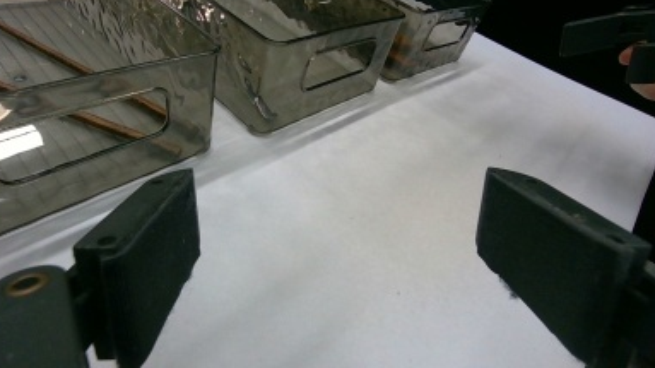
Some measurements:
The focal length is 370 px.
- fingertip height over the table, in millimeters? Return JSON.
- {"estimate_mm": 99}
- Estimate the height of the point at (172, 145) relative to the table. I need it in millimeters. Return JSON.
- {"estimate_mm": 19}
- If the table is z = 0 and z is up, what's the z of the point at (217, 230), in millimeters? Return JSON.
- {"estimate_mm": 0}
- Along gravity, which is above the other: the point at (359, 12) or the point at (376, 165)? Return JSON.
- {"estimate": "point at (359, 12)"}
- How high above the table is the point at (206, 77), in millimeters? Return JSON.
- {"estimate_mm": 61}
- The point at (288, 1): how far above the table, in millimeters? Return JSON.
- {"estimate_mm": 27}
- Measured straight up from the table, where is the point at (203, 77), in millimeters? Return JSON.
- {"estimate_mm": 61}
